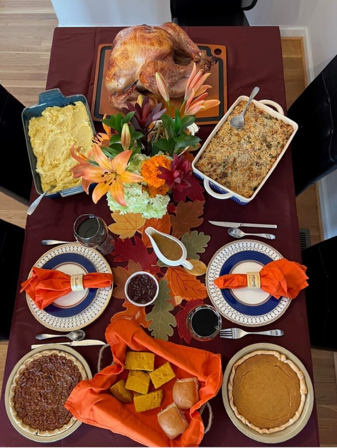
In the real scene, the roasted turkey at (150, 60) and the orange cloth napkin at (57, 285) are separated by 0.8 m, point to point.
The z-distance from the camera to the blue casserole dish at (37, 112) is 1.8 m.
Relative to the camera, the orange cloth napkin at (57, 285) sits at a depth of 1.6 m.
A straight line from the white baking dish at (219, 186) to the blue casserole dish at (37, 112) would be 0.7 m long.
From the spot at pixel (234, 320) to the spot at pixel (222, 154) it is 0.5 m.
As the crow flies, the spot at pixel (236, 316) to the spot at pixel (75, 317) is 0.5 m.
